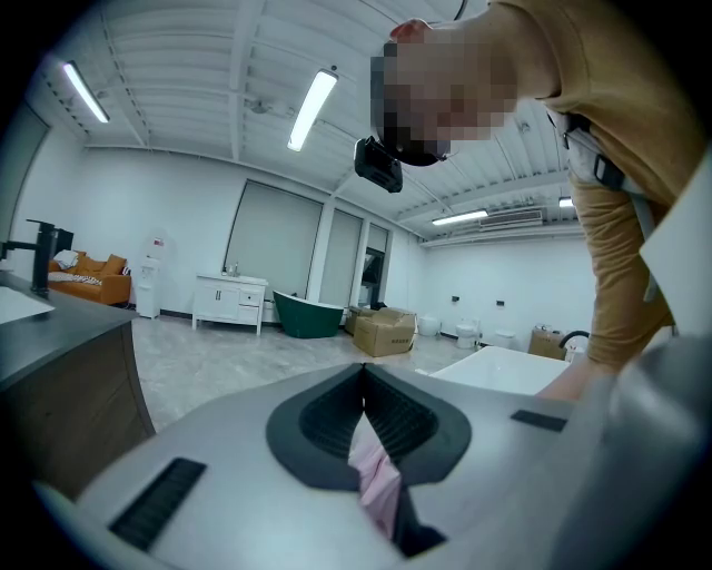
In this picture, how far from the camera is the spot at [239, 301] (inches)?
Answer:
Depth: 82.1 in.
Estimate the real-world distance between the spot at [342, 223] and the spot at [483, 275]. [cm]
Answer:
Somewhere around 355.4 cm.
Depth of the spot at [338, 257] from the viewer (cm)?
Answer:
Estimated at 361.4 cm.
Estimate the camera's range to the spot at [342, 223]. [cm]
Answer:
It's about 359.7 cm away.
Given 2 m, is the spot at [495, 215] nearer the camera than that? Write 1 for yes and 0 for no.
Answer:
0
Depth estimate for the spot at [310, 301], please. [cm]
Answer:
The spot at [310, 301] sits about 319.9 cm away.
